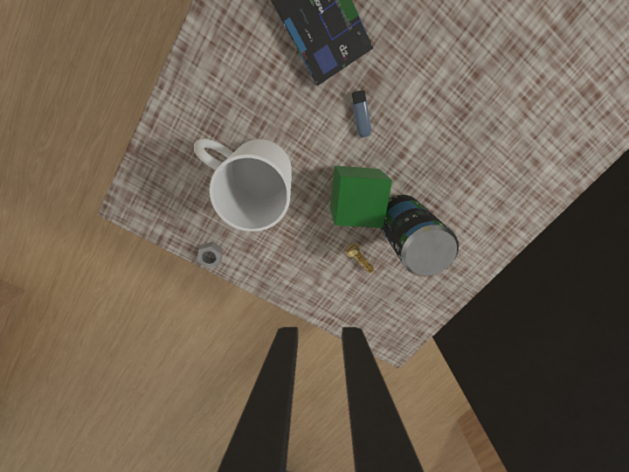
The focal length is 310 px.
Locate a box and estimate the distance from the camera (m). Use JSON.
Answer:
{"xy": [324, 34], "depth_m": 0.344}

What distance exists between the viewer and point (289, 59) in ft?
1.214

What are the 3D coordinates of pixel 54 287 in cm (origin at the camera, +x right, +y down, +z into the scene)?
(-101.8, 20.0, 122.0)

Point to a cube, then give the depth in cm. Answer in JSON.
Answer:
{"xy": [359, 197], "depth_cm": 38.0}

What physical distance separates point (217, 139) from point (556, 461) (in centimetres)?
72.1

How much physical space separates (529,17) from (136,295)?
1.405 m

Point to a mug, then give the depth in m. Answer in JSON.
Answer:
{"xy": [249, 183], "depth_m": 0.425}

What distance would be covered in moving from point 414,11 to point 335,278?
0.365m

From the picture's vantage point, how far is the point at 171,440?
64.31 inches

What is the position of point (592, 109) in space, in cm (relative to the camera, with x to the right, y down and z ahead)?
(36.9, -16.7, 41.3)

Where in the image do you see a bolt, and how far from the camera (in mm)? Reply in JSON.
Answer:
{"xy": [359, 256], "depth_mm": 468}

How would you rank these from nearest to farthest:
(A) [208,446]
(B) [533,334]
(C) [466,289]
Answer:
(C) [466,289] < (B) [533,334] < (A) [208,446]

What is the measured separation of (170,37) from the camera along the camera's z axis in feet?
2.955

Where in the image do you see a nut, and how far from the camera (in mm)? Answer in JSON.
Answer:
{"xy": [206, 259], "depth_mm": 466}

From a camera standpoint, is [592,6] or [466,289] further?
[466,289]

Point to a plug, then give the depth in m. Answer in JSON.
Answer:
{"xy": [362, 114], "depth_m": 0.386}

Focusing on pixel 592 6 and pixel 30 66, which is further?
pixel 30 66

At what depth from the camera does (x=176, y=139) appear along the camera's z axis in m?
0.401

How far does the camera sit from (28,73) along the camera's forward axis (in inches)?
36.21

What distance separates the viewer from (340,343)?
1.418 meters

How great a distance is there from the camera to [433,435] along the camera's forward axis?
5.695ft

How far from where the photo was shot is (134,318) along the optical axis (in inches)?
51.25

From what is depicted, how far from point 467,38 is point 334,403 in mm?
1629
